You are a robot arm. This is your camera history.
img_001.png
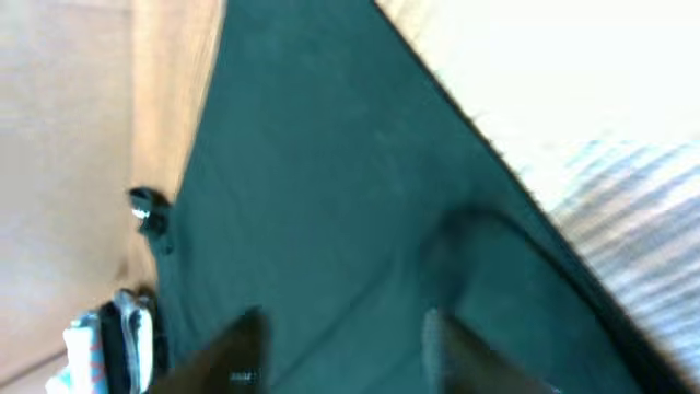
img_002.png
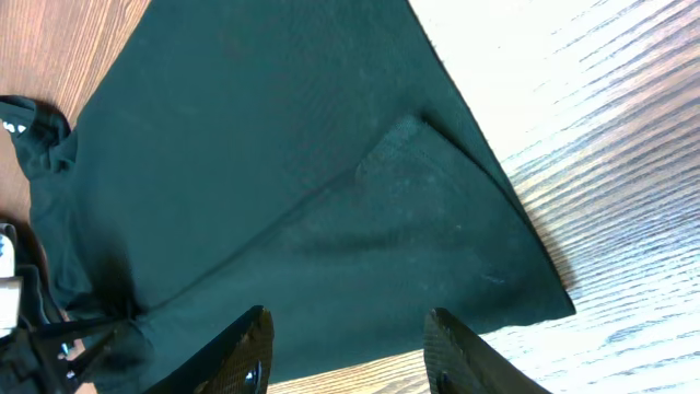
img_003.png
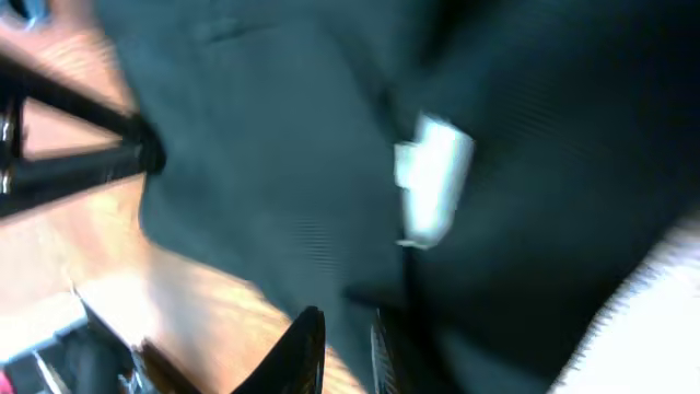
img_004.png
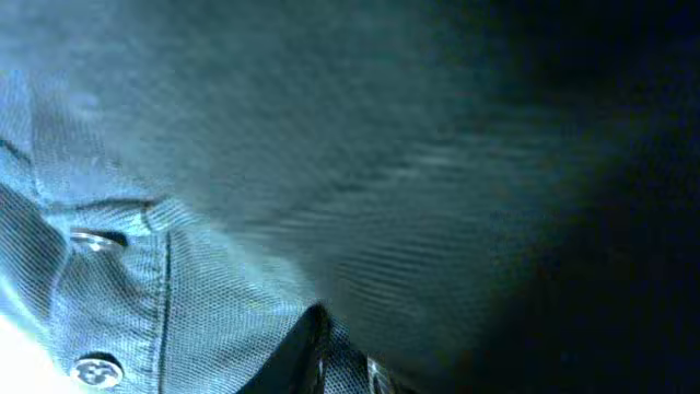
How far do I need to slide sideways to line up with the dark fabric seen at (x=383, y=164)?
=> Right 9mm
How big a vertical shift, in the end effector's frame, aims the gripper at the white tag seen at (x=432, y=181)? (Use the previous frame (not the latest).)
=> Up 26mm
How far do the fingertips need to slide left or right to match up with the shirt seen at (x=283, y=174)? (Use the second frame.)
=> Left 47mm
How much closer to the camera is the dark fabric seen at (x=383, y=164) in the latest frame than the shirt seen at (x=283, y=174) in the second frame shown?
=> 169mm
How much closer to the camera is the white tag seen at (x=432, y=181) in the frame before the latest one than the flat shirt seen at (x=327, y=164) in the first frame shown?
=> 101mm
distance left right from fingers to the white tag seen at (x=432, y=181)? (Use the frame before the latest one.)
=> Right 28mm
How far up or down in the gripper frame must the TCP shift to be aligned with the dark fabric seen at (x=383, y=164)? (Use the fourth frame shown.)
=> Up 42mm
